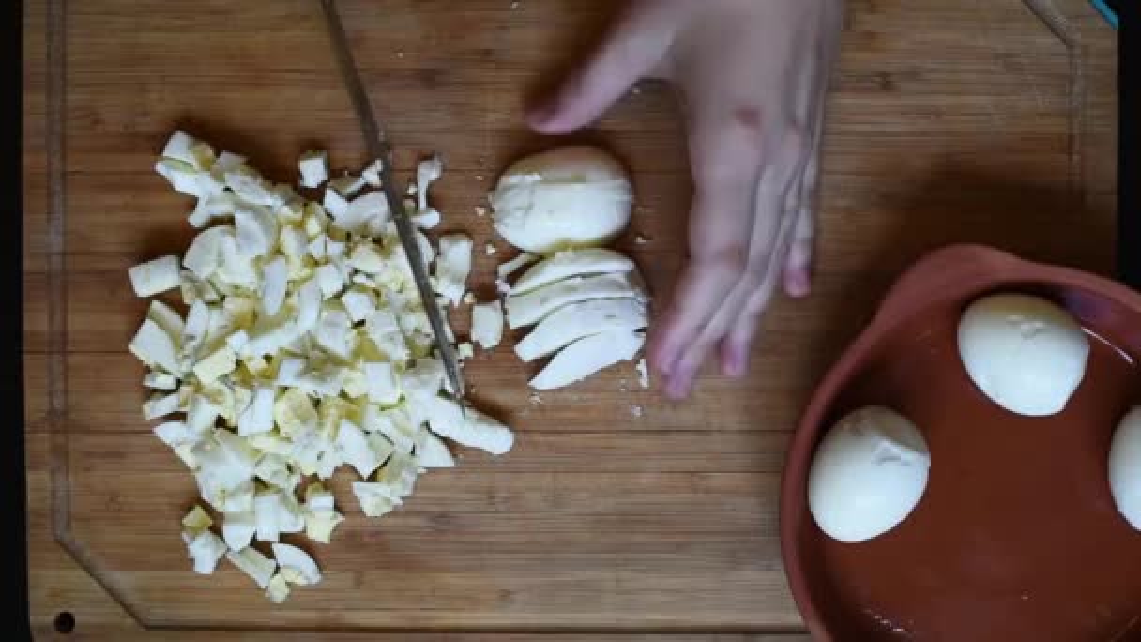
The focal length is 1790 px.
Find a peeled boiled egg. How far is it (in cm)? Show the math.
Position in the image: (562, 199)
Edges: (496, 211), (631, 188)
Span in pixels = √((631 - 496)² + (211 - 188)²) = 137 px
Real span ≈ 5.3 cm
Distance from the camera = focal length · real span / span in pixels = 1790 · 5.3 / 137 = 69.2 cm
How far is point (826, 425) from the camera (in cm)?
68.3
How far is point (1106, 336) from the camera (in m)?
0.69
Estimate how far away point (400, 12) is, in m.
0.71
